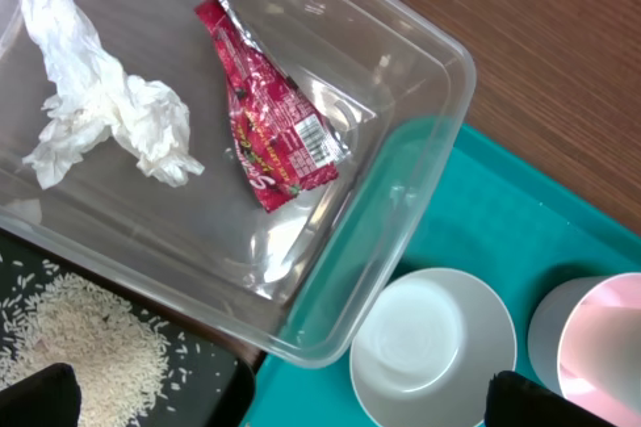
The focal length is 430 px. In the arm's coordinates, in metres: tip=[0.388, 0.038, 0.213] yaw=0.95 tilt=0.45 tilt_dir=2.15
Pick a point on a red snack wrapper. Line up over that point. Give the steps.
Red snack wrapper: pixel (288, 146)
Where the gripper would land: (231, 272)
Offset right in the image ≈ 0.035 m
Offset up in the image ≈ 0.087 m
Image right, in the arm's axes = (cos(yaw), sin(yaw)) = (cos(0.95), sin(0.95)) = (0.582, 0.813)
Image up, in the arm's axes = (-sin(yaw), cos(yaw)) = (-0.813, 0.582)
Move = offset right × image right + offset up × image up = 0.035 × (0.582, 0.813) + 0.087 × (-0.813, 0.582) = (-0.050, 0.079) m
Target = tip + move = (0.388, 0.038) + (-0.050, 0.079) = (0.338, 0.117) m
Length of the move = √((-0.050)² + 0.079²) = 0.093 m
Already lined up (within 0.02 m)? 0.093 ≥ 0.02, so no
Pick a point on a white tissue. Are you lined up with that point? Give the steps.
White tissue: pixel (107, 104)
Where the gripper would land: (231, 272)
Offset right in the image ≈ -0.073 m
Offset up in the image ≈ 0.102 m
Image right, in the arm's axes = (cos(yaw), sin(yaw)) = (cos(0.95), sin(0.95)) = (0.582, 0.813)
Image up, in the arm's axes = (-sin(yaw), cos(yaw)) = (-0.813, 0.582)
Move = offset right × image right + offset up × image up = -0.073 × (0.582, 0.813) + 0.102 × (-0.813, 0.582) = (-0.125, 0.000) m
Target = tip + move = (0.388, 0.038) + (-0.125, 0.000) = (0.263, 0.038) m
Length of the move = √((-0.125)² + 0.000²) = 0.125 m
Lined up (within 0.02 m)? 0.125 ≥ 0.02, so no
